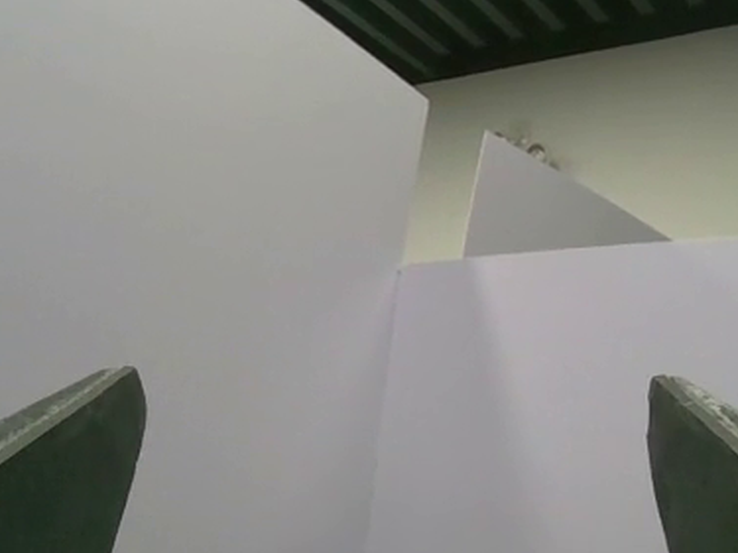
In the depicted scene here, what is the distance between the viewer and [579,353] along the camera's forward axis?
3.455 feet

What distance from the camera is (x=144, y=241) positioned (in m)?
0.925

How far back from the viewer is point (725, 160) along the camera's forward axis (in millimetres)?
2933

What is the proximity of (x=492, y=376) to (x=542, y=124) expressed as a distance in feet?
8.313

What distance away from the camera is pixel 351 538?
1.178 m

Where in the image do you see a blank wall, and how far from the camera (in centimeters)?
(394,408), 123.1 centimeters

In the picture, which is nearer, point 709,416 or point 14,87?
point 709,416

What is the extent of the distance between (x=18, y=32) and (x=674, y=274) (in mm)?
749

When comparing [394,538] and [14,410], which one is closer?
[14,410]

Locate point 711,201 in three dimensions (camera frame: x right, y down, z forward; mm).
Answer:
(1223, -266, 2931)

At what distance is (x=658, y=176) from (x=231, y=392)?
2.468 meters

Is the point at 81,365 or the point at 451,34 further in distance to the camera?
the point at 451,34

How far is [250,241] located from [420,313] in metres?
0.310

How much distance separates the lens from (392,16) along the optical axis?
337.3cm

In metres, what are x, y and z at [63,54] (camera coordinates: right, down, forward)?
(-0.298, -0.219, 0.850)

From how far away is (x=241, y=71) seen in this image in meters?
1.014

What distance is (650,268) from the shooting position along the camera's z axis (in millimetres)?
1010

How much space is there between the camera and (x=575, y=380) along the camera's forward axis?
1049mm
